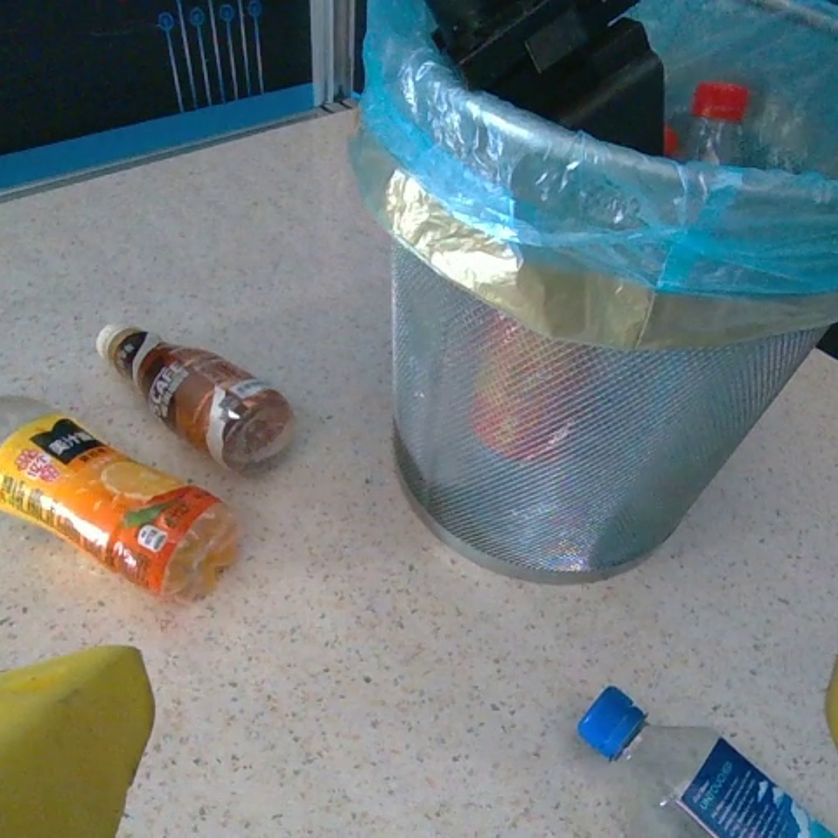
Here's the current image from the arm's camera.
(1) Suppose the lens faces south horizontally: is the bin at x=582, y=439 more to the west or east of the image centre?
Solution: west
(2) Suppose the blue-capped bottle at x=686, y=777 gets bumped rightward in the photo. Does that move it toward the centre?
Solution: no
